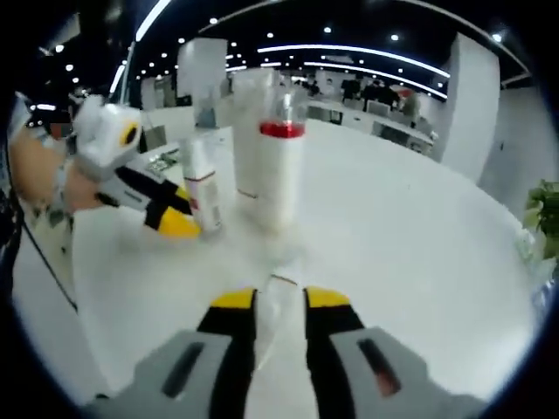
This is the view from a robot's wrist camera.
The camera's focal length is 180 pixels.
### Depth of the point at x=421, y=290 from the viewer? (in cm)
It's 16.2 cm away.

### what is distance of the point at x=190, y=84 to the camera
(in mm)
Looks like 3035 mm.

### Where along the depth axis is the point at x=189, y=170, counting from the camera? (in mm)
Somewhere near 166 mm.

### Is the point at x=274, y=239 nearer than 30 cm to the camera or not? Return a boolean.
true

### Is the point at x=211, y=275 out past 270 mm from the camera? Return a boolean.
false

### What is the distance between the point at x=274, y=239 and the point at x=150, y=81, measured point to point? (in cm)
Around 522.7 cm.

